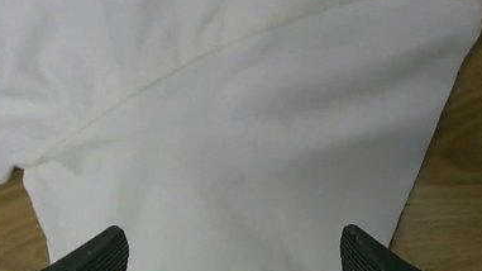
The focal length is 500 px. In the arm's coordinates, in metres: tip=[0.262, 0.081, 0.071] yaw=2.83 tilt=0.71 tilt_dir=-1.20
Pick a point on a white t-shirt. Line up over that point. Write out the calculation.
White t-shirt: pixel (213, 55)
Going straight down, the gripper lands at: (302, 178)
Offset right in the picture ≈ -0.038 m
Offset up in the picture ≈ 0.046 m
Picture right, in the arm's axes = (cos(yaw), sin(yaw)) = (cos(2.83), sin(2.83)) = (-0.952, 0.307)
Picture up, in the arm's axes = (-sin(yaw), cos(yaw)) = (-0.307, -0.952)
Move = offset right × picture right + offset up × picture up = -0.038 × (-0.952, 0.307) + 0.046 × (-0.307, -0.952) = (0.022, -0.055) m
New position = tip + move = (0.262, 0.081) + (0.022, -0.055) = (0.284, 0.026) m
Distance to move = √(0.022² + (-0.055)²) = 0.059 m
Already lined up (within 0.02 m)? 0.059 ≥ 0.02, so no
